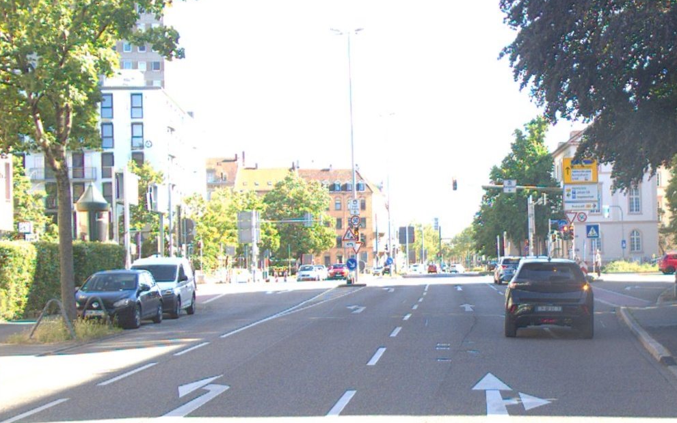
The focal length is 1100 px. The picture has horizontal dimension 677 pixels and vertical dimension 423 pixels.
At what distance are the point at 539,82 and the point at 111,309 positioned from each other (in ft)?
40.5

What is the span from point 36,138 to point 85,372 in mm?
13643

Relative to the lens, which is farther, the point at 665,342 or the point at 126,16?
the point at 126,16

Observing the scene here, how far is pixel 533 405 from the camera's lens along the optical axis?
456 inches

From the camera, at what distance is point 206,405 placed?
12.1m

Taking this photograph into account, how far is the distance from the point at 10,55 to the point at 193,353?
28.6ft

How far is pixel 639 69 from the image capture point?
110 feet

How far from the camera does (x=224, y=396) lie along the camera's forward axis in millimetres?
12832

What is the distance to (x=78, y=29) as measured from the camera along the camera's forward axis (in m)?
25.8

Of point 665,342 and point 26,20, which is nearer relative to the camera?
point 665,342

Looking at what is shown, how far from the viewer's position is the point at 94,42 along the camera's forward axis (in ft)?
82.5

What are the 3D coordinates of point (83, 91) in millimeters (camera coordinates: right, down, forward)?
(-5258, -2360, 23890)

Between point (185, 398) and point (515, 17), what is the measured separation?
20.4m

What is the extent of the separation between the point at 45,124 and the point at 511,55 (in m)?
13.7

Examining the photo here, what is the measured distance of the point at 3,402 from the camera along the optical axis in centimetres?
1174

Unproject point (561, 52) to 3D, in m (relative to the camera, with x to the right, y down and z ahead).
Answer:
(5.64, -3.84, 27.64)

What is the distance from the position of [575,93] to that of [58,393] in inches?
687

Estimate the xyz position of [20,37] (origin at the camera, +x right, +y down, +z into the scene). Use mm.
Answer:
(-6739, -3544, 24862)

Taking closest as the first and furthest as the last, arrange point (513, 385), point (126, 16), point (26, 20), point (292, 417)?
1. point (292, 417)
2. point (513, 385)
3. point (26, 20)
4. point (126, 16)

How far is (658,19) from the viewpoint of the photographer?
82.0ft

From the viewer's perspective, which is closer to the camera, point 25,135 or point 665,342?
point 665,342

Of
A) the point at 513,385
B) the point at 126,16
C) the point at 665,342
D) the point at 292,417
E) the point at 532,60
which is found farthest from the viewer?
the point at 532,60

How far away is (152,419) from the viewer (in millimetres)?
11194
